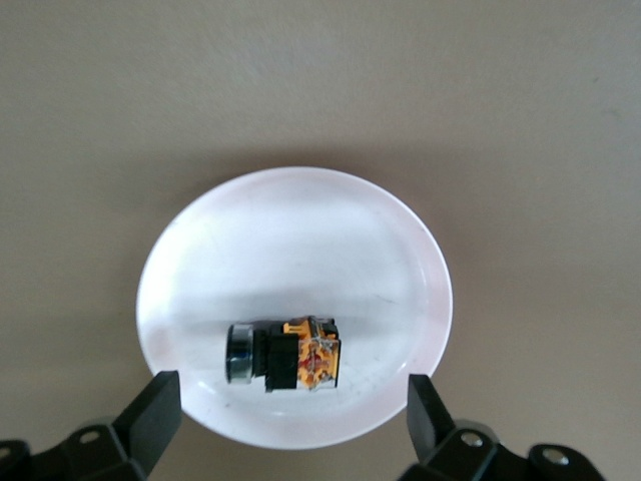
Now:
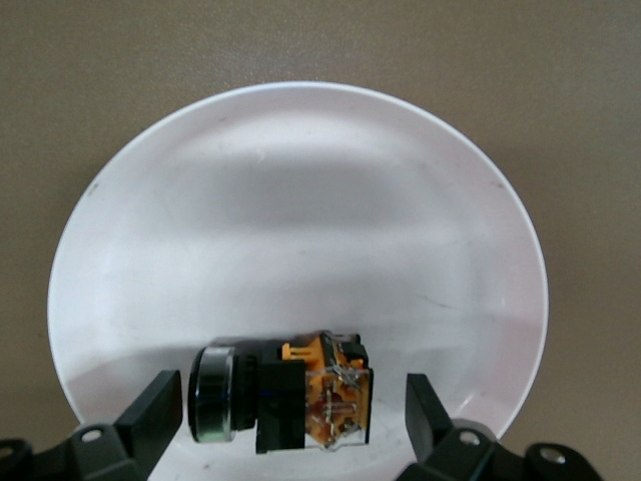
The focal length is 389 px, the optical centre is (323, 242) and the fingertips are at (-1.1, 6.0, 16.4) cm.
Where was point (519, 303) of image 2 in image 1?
[436, 303]
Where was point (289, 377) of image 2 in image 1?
[288, 344]
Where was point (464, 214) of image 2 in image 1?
[402, 244]
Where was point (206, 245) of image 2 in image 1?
[236, 258]
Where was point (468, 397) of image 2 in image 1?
[404, 362]
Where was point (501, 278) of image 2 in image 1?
[425, 286]
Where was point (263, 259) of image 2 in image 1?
[273, 267]
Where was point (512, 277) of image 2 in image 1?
[432, 286]
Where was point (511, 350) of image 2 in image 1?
[431, 332]
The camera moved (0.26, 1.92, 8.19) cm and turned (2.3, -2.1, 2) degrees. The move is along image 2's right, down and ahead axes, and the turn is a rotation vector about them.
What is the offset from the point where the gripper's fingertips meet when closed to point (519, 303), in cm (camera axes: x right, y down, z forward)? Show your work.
Match in image 1: (436, 303)
Lens distortion: small
With the camera's turn undone = (436, 303) rotated by (-2.3, 2.1, -2) degrees = (455, 316)
Parallax in x = 455 - 519 = -64 px
Pixels from centre = 455 - 323 = 132 px
Depth = (focal length * move right - pixels from centre * move ahead) / parallax = (389 * 0.26 - 132 * 8.19) / (-64) = (101.14 - 1081.08) / (-64) = -979.94 / (-64) = 15.3 cm
Right of the camera = (x - centre x) * depth / focal length = (519 - 323) * 15.3 / 389 = 7.7 cm
Down from the camera = (y - centre y) * depth / focal length = (303 - 242) * 15.3 / 389 = 2.4 cm
From the fingertips = (right, down, depth) - fingertips = (7.7, 2.4, 15.3) - (-1.1, 6.0, 16.4) = (8.8, -3.6, -1.1) cm
Is that point where the fingertips would close? no
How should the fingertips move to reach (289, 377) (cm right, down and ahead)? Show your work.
Match in image 1: (288, 344)
Lens distortion: small
With the camera's turn undone = (288, 344) rotated by (-2.3, 2.1, -2) degrees = (306, 362)
Parallax in x = 306 - 289 = 17 px
Pixels from centre = 306 - 323 = -17 px
Depth = (focal length * move right - pixels from centre * move ahead) / parallax = (389 * 0.26 - (-17) * 8.19) / 17 = (101.14 - (-139.23)) / 17 = 240.37 / 17 = 14.1 cm
Right of the camera = (x - centre x) * depth / focal length = (289 - 323) * 14.1 / 389 = -1.2 cm
Down from the camera = (y - centre y) * depth / focal length = (377 - 242) * 14.1 / 389 = 4.9 cm
From the fingertips = (right, down, depth) - fingertips = (-1.2, 4.9, 14.1) - (-1.1, 6.0, 16.4) = (-0.1, -1.1, -2.3) cm
Is that point where the fingertips would close? maybe
